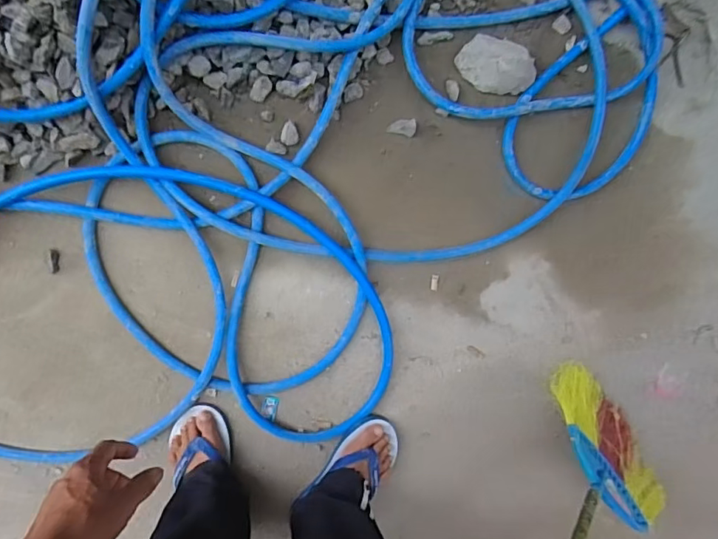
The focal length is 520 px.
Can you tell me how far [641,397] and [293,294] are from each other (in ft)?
2.242

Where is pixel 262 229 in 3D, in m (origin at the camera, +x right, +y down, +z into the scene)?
(-0.164, -0.068, 0.874)

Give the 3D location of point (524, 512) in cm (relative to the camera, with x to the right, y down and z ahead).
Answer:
(30.9, 45.6, 97.2)

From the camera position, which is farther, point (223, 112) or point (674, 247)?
point (674, 247)

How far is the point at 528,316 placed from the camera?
3.143 ft

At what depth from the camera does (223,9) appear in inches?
31.01

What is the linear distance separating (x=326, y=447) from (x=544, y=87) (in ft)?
2.457

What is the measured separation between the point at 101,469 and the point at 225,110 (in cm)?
60.4

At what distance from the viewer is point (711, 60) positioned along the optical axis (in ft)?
2.983

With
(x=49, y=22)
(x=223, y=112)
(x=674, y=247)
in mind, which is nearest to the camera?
(x=49, y=22)

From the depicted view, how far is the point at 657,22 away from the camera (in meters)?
0.847

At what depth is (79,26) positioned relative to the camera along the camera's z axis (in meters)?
0.676

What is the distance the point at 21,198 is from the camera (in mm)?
805

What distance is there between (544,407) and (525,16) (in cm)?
69.6

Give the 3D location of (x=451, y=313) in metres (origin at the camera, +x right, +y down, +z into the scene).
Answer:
(0.167, 0.078, 0.932)

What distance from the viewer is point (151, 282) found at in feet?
2.889

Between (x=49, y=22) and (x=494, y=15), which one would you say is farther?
(x=494, y=15)

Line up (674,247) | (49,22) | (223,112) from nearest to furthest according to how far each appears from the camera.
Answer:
1. (49,22)
2. (223,112)
3. (674,247)

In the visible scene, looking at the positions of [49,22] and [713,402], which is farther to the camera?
[713,402]

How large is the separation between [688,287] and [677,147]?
26.1cm

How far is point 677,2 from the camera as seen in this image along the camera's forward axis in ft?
2.938

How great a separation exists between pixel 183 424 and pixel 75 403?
0.188 meters

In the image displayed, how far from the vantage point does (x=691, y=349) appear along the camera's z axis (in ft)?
3.255
